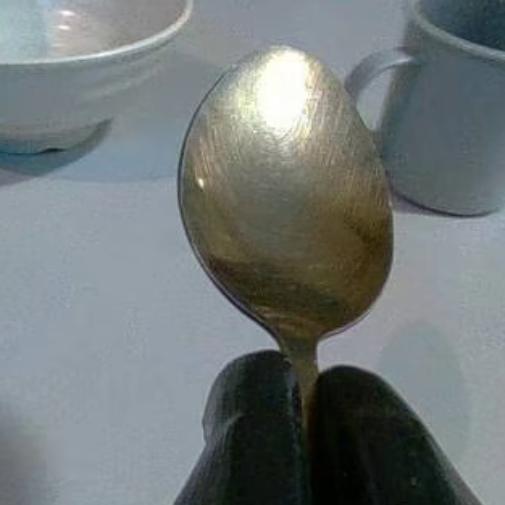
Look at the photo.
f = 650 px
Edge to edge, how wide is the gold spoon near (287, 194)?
~4.8 cm

